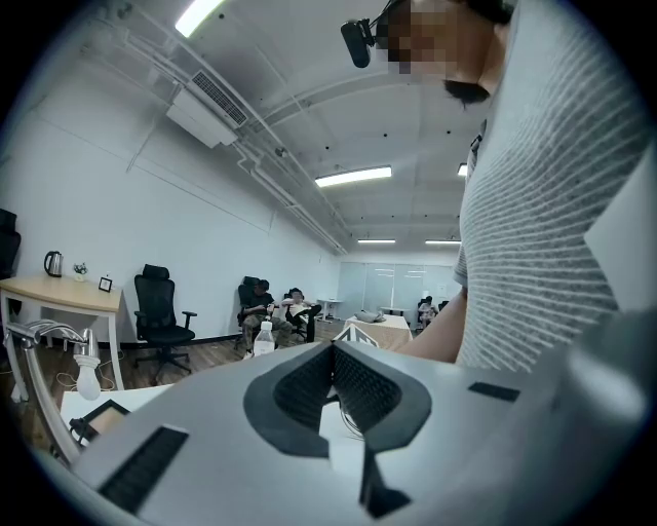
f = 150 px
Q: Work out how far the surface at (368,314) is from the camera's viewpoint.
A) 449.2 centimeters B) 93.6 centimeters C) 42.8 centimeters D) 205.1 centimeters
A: D) 205.1 centimeters
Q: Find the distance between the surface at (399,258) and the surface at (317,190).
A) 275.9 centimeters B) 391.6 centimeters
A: B) 391.6 centimeters
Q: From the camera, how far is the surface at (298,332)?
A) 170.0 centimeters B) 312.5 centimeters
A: B) 312.5 centimeters
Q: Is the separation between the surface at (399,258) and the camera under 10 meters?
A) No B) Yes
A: B) Yes
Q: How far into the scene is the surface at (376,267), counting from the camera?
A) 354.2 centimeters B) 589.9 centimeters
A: B) 589.9 centimeters
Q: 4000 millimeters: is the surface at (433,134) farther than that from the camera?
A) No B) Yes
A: A) No
